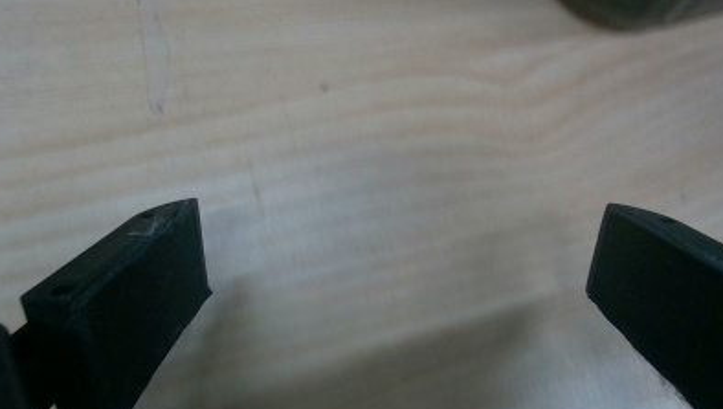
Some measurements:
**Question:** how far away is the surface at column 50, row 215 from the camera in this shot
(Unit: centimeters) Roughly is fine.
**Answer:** 11 centimeters

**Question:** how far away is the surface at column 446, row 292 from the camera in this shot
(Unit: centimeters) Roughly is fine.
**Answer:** 11 centimeters

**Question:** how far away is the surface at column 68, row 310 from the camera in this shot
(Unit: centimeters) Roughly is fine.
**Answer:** 5 centimeters

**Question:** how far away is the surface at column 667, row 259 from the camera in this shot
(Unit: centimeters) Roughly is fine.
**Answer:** 7 centimeters

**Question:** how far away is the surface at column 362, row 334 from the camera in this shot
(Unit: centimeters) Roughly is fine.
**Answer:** 10 centimeters

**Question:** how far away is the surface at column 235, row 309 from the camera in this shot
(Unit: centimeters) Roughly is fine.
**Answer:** 11 centimeters

